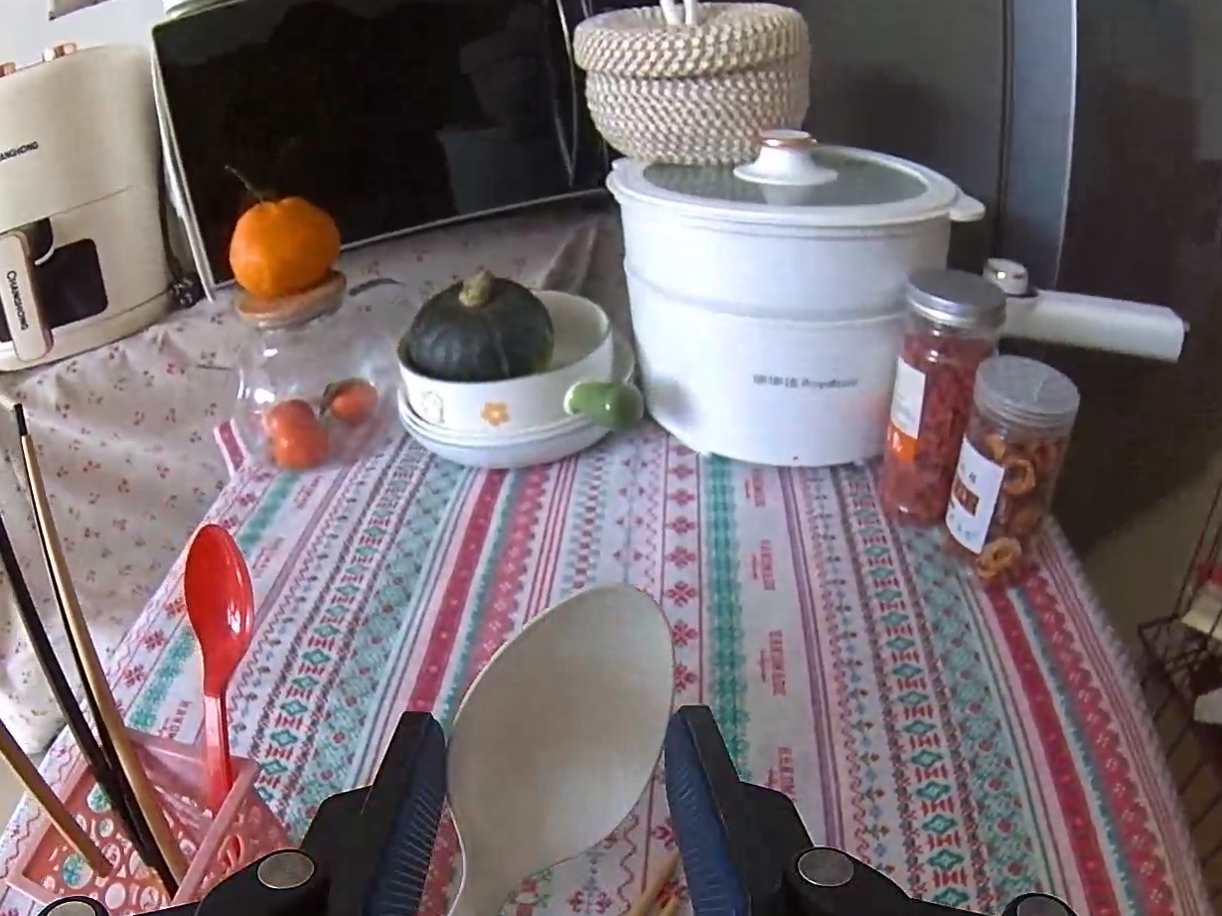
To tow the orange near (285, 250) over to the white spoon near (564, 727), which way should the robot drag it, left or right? Right.
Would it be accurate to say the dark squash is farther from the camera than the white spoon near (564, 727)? Yes.
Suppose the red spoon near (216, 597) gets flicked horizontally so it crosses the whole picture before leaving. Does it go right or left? Right.
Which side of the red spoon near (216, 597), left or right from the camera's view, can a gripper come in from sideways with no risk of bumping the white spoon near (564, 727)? Left.
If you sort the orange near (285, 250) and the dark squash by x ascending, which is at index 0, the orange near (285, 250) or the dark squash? The orange.
